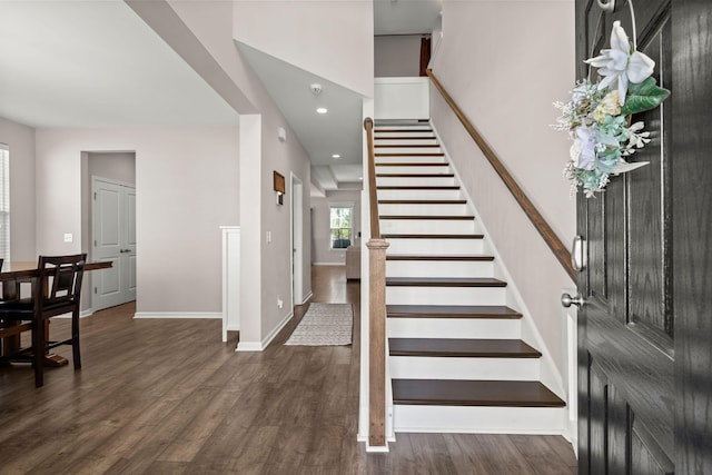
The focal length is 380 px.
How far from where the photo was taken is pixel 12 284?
3293mm

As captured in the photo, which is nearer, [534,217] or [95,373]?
[534,217]

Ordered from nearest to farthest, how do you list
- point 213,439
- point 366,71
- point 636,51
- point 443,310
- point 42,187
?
point 636,51, point 213,439, point 443,310, point 366,71, point 42,187

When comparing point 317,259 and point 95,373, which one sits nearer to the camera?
point 95,373

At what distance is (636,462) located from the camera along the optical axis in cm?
77

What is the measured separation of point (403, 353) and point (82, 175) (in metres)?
5.29

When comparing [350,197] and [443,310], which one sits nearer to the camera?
[443,310]

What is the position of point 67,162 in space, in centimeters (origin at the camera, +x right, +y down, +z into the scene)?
(-398, -103, 520)

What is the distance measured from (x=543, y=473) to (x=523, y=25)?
2.65 metres

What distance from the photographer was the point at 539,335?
231 centimetres

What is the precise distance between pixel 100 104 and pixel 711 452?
5.40 metres

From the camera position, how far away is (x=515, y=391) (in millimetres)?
2164

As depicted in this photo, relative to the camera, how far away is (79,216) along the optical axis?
5199 millimetres

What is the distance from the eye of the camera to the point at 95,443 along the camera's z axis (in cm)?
202

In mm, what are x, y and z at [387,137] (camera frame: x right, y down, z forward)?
(465, -1469, 5539)

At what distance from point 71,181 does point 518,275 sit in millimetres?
5755

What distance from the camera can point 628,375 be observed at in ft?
2.62

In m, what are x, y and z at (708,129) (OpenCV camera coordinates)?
(0.50, -0.15, 0.54)

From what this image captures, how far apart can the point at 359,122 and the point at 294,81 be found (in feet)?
4.34

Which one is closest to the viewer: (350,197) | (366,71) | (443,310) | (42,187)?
(443,310)

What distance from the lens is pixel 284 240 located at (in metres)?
4.97

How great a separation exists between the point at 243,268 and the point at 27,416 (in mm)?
1894

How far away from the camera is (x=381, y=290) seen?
191 cm
